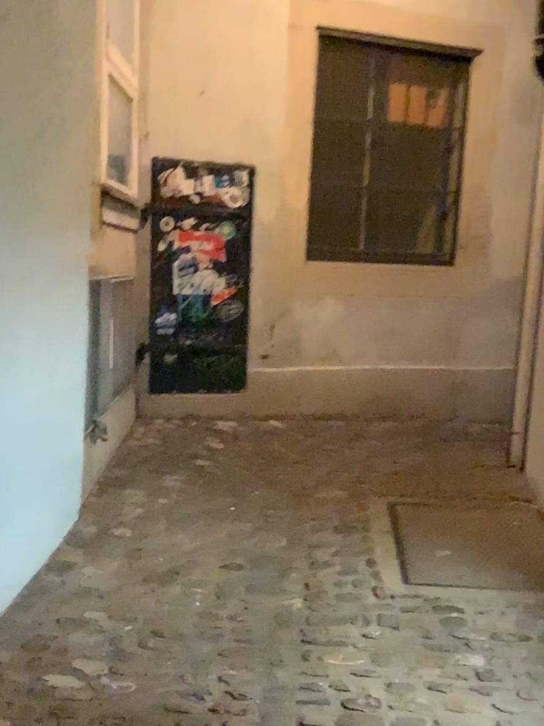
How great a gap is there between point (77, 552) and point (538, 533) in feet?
5.77

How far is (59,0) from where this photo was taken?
317 centimetres

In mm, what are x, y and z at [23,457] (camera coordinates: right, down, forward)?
(-784, 297, 2997)

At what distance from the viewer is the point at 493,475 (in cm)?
445

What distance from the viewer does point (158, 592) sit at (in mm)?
3057

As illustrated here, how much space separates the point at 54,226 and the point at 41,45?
55cm

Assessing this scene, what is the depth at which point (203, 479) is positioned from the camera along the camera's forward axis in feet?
14.1

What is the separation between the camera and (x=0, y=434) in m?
2.78

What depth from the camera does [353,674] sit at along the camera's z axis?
8.53ft

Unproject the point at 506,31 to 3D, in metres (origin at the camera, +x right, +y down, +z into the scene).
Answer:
(1.11, -1.55, 4.60)

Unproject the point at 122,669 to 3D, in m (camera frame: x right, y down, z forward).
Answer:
(-0.41, 0.83, 2.55)

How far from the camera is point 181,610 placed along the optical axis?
294 cm

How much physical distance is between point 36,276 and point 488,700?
1.84m

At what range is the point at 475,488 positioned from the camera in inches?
168

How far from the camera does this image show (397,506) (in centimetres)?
399
